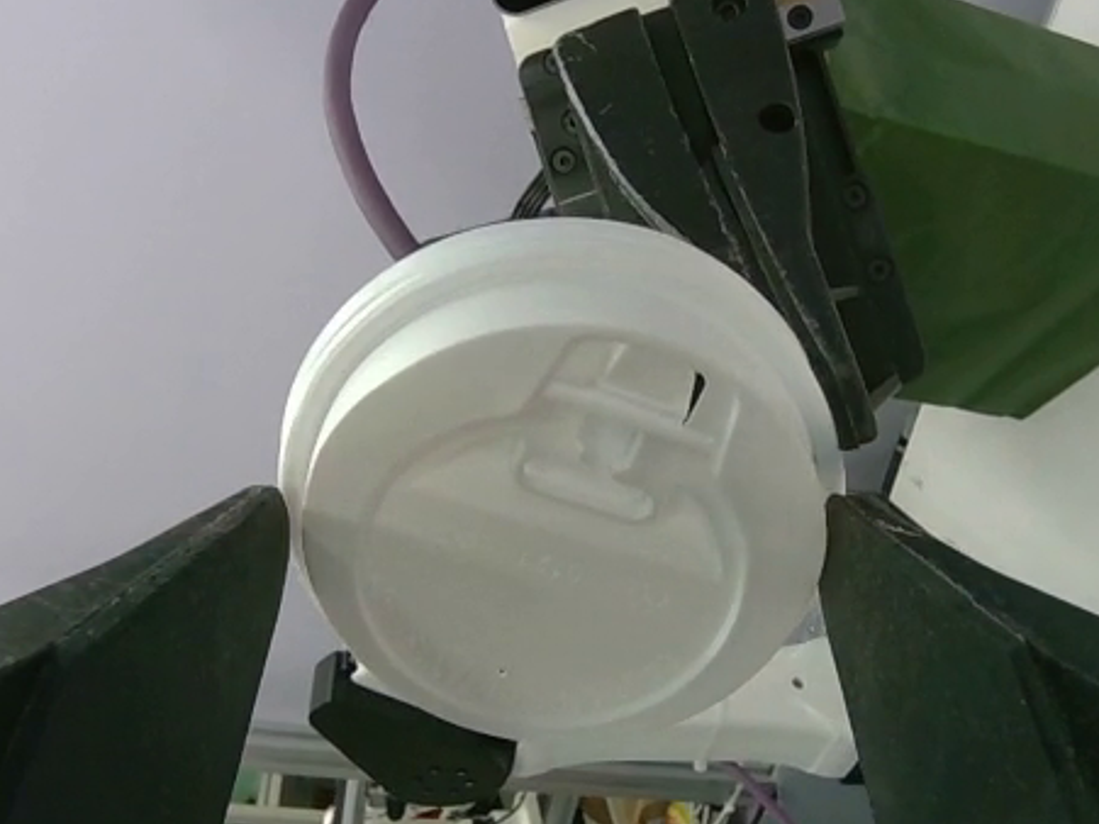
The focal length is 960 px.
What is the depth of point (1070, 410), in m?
0.621
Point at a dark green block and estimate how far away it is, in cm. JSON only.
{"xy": [1068, 188], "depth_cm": 47.1}
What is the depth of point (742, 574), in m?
0.143
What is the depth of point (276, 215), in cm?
72.8
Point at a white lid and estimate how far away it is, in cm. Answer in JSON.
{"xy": [542, 547], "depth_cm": 14.1}
